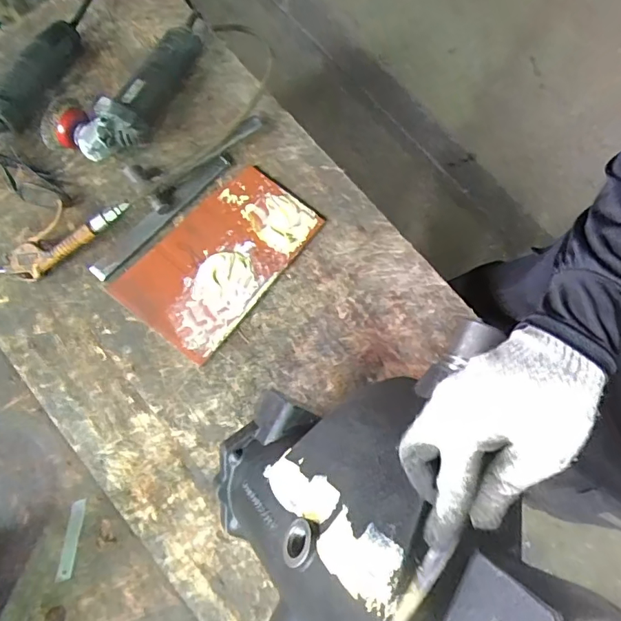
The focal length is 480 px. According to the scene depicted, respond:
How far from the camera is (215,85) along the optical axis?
893mm

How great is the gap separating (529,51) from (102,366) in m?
1.431

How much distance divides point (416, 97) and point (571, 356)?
137.9 cm

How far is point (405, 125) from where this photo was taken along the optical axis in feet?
4.788

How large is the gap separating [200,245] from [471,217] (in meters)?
0.843

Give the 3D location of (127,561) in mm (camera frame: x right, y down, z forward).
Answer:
(-245, 336, 649)

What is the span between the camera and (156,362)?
0.722 m

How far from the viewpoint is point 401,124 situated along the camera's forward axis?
1.458 meters

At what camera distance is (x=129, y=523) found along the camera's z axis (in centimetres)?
66.4

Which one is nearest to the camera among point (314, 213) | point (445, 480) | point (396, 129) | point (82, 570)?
point (445, 480)

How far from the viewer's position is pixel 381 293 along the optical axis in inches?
30.08

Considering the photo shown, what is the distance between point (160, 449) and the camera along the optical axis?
69.1 centimetres

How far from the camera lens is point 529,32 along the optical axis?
1.390 metres

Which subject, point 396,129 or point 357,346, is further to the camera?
point 396,129

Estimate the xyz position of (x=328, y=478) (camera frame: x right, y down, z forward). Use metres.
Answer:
(0.017, 0.154, 0.447)

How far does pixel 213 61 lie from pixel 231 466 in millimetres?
730

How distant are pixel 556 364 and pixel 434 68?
1.455 meters

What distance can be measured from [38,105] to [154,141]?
26.9cm

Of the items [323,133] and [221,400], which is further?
[323,133]

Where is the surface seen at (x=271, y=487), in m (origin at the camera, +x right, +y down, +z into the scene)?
(-0.040, 0.181, 0.494)

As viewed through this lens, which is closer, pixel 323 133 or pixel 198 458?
pixel 198 458

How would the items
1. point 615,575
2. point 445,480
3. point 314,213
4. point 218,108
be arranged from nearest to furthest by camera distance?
point 445,480, point 314,213, point 218,108, point 615,575

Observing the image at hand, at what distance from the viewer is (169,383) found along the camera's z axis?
71.5 centimetres
